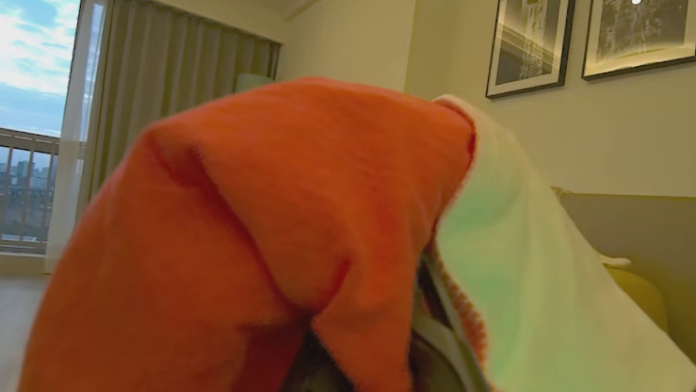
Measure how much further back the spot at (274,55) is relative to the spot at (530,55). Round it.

Roughly 197cm

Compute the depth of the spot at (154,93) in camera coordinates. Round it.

Roughly 359cm

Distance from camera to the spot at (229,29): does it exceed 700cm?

No

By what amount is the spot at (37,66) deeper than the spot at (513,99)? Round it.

Roughly 127cm

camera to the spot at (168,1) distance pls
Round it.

Roughly 359cm

